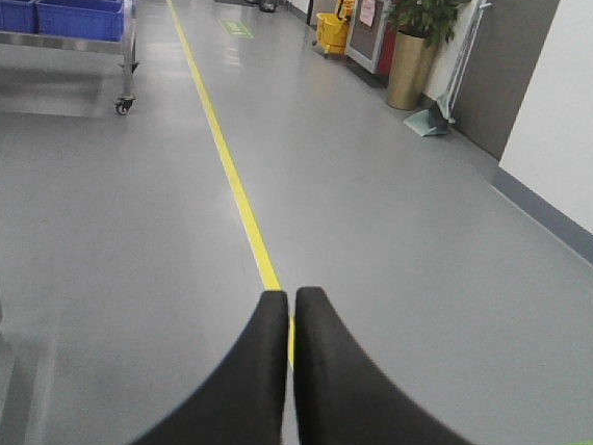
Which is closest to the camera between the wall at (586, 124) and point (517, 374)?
point (517, 374)
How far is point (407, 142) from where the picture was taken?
roughly 3.17 metres
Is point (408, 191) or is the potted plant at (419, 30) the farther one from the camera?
the potted plant at (419, 30)
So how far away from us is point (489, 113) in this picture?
roughly 3.17 metres
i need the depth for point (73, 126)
roughly 2.44 metres
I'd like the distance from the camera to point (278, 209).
roughly 2.20 metres
